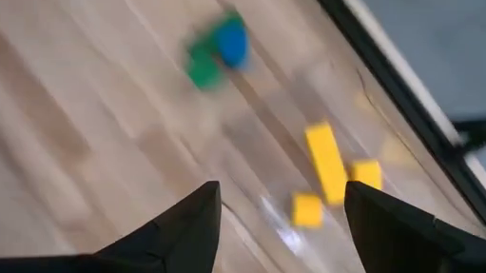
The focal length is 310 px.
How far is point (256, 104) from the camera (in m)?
0.37
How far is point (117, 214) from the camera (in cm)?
36.2
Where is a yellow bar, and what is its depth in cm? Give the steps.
Location: (320, 138)
Opposite edges: (316, 168), (340, 159)
Apparent size = √((340 − 316)² + (168 − 159)²) = 26 px
Actual size ≈ 3.0 cm
Distance from the camera = focal length × actual size ÷ apparent size = 310 × 3.0 ÷ 26 = 35.8 cm
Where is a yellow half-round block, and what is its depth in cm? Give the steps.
Location: (305, 201)
Opposite edges: (307, 193), (307, 226)
Apparent size = 226 − 193 = 33 px
Actual size ≈ 3.7 cm
Distance from the camera = focal length × actual size ÷ apparent size = 310 × 3.7 ÷ 33 = 34.8 cm
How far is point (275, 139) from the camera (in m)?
0.37
